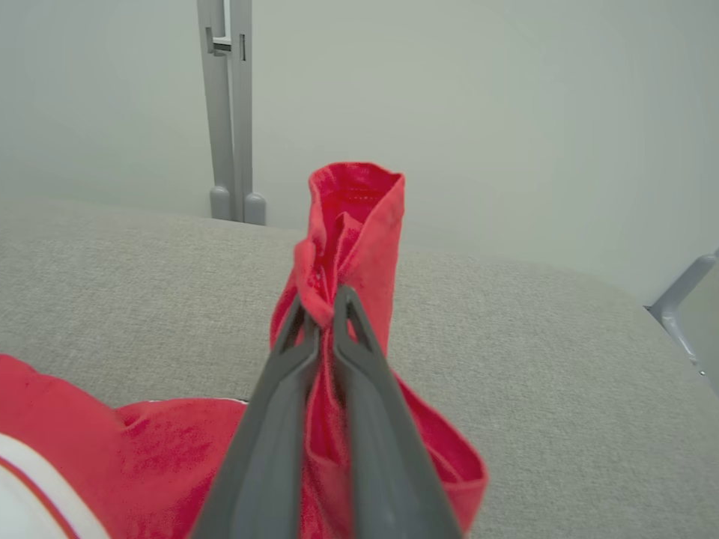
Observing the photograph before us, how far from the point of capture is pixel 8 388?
188 millimetres

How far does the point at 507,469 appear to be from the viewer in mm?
252

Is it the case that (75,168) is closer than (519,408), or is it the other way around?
(519,408)

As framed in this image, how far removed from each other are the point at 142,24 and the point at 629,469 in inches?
29.96

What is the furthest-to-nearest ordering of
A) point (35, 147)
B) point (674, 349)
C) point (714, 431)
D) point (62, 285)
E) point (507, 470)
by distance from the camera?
point (35, 147) → point (674, 349) → point (714, 431) → point (62, 285) → point (507, 470)

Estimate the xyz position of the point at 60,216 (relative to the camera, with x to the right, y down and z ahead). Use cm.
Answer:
(-32.3, -5.7, 36.0)

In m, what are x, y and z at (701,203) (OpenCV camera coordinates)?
(0.638, -0.123, 0.749)

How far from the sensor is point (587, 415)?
0.301m

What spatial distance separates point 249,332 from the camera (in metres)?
0.284

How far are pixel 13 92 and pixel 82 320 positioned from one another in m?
0.599

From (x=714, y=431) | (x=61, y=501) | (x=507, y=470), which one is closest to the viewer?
(x=61, y=501)

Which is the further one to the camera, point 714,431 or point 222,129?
point 222,129

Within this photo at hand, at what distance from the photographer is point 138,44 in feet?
1.731

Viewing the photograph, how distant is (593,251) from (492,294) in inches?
21.65

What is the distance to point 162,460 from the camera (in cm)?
18.3

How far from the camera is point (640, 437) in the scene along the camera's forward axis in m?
0.298

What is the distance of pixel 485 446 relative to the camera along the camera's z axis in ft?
0.855

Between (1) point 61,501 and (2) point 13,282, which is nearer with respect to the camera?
(1) point 61,501

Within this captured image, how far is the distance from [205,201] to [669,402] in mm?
727

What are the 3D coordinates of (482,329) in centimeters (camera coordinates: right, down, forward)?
(10.9, 5.4, 34.7)

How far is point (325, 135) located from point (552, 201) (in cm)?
43.9

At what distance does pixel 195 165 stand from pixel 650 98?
2.503ft

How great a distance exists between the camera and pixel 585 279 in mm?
470
